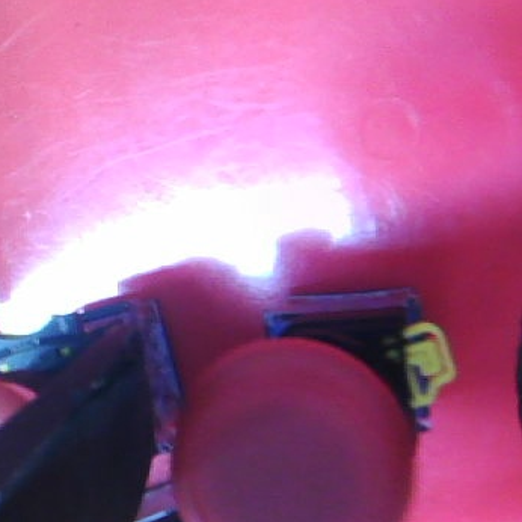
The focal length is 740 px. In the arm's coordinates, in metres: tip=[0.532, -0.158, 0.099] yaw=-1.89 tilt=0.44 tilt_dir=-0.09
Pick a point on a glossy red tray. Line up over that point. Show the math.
Glossy red tray: pixel (302, 56)
Spot straight below the gripper: (344, 376)
Error right in the picture: about -0.016 m
Error up in the picture: about 0.066 m
Picture right, in the arm's axes = (cos(yaw), sin(yaw)) = (cos(-1.89), sin(-1.89)) = (-0.314, -0.949)
Picture up, in the arm's axes = (-sin(yaw), cos(yaw)) = (0.949, -0.314)
Move = error right * picture right + error up * picture up = -0.016 * (-0.314, -0.949) + 0.066 * (0.949, -0.314) = (0.068, -0.006) m
Target = tip + move = (0.532, -0.158) + (0.068, -0.006) = (0.600, -0.164) m
Length of the move = sqrt(0.068^2 + (-0.006)^2) = 0.068 m
Lined up already (within 0.02 m)? 0.068 >= 0.02, so no
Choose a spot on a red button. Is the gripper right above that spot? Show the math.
Red button: pixel (291, 444)
Spot straight below the gripper: (344, 376)
Error right in the picture: about -0.008 m
Error up in the picture: about -0.008 m
Picture right, in the arm's axes = (cos(yaw), sin(yaw)) = (cos(-1.89), sin(-1.89)) = (-0.314, -0.949)
Picture up, in the arm's axes = (-sin(yaw), cos(yaw)) = (0.949, -0.314)
Move = error right * picture right + error up * picture up = -0.008 * (-0.314, -0.949) + (-0.008) * (0.949, -0.314) = (-0.005, 0.010) m
Target = tip + move = (0.532, -0.158) + (-0.005, 0.010) = (0.527, -0.148) m
Length of the move = sqrt((-0.005)^2 + 0.010^2) = 0.011 m
Lined up (within 0.02 m)? 0.011 < 0.02, so yes
